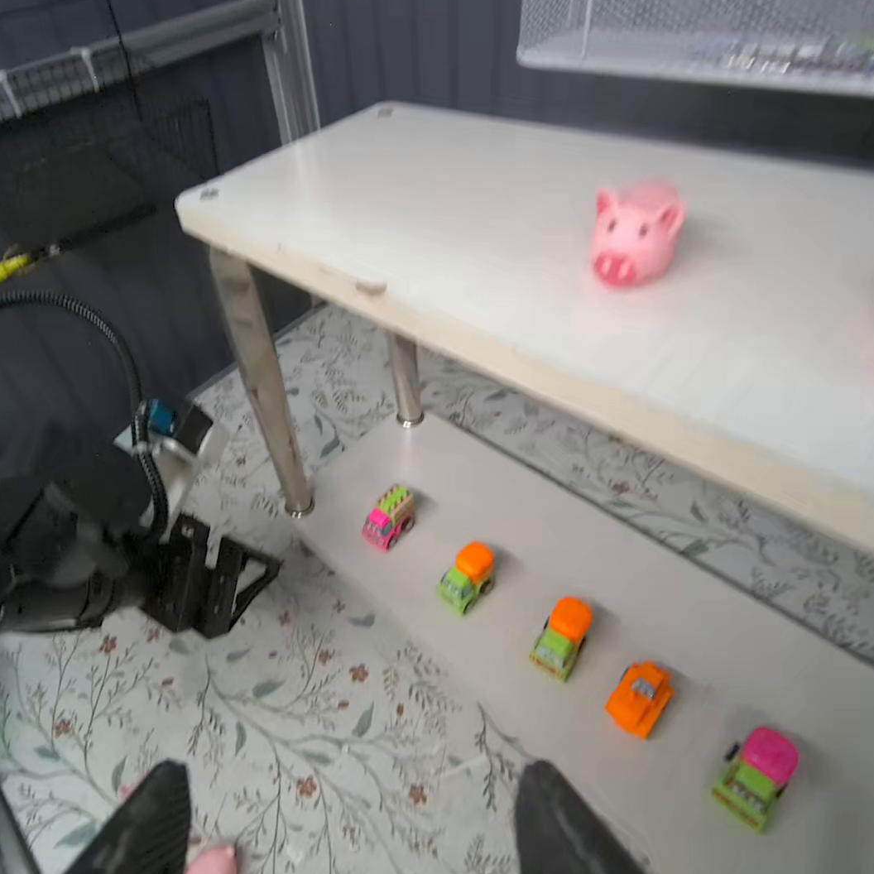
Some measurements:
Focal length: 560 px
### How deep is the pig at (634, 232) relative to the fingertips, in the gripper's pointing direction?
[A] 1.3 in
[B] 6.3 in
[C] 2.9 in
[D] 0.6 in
B

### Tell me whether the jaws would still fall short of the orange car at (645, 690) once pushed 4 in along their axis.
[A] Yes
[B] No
A

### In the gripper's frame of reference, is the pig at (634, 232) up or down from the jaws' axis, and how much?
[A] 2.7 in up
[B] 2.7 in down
A

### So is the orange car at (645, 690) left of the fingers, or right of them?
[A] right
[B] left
A

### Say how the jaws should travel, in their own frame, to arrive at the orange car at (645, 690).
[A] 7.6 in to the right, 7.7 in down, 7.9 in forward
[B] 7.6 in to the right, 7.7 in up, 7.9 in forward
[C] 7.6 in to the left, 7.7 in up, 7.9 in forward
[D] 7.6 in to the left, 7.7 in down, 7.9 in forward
A

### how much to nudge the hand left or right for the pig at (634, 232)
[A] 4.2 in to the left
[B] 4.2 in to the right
B

